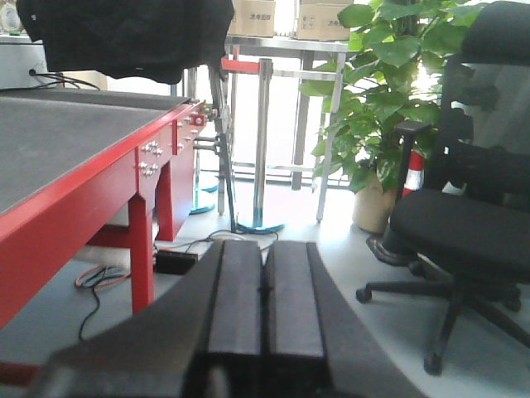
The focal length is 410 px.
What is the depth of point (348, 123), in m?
1.959
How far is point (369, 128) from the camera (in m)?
1.894
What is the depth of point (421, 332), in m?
1.459
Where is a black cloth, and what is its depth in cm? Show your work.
Location: (153, 39)
Endpoints: (43, 41), (224, 41)
Size in pixels = 224 - 43 = 181 px
True size ≈ 46.3 cm
Depth = focal length × true size / size in pixels = 410 × 46.3 / 181 = 104.9 cm
